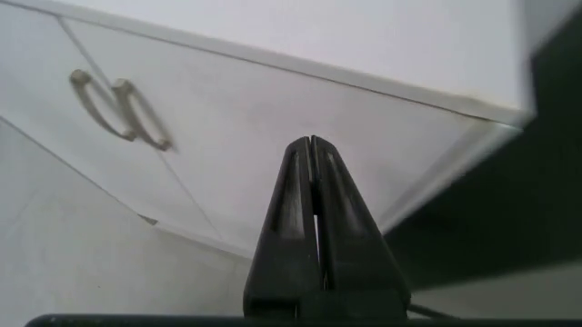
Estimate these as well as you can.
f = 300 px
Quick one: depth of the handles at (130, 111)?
About 33 cm
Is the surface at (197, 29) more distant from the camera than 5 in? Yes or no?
Yes
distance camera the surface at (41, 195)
About 103 cm
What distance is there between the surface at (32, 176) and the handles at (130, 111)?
About 105 cm
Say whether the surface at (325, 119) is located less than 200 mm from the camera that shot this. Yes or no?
No
